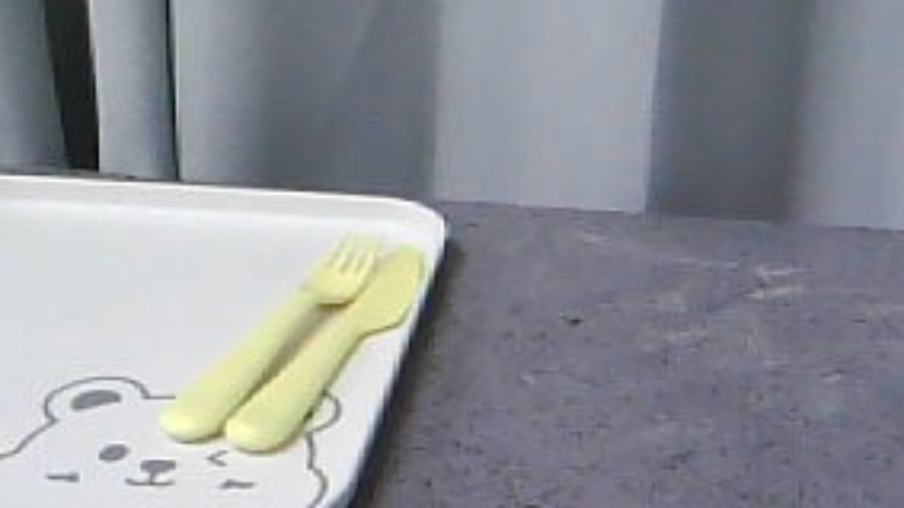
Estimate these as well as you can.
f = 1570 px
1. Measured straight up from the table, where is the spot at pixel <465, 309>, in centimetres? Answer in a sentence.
Its height is 0.0 centimeters.
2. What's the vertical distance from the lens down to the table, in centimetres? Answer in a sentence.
The camera is at 29.5 centimeters.
